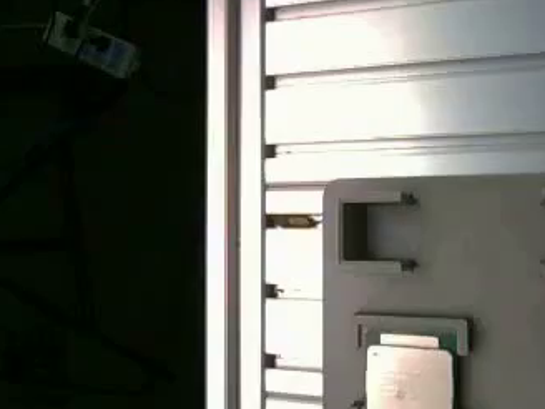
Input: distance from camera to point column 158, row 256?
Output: 49.7 in
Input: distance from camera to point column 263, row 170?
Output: 13.7 in
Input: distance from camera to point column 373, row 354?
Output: 12.2 in
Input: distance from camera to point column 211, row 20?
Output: 14.1 in
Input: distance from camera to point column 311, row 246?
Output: 13.5 in
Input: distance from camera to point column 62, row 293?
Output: 51.7 in
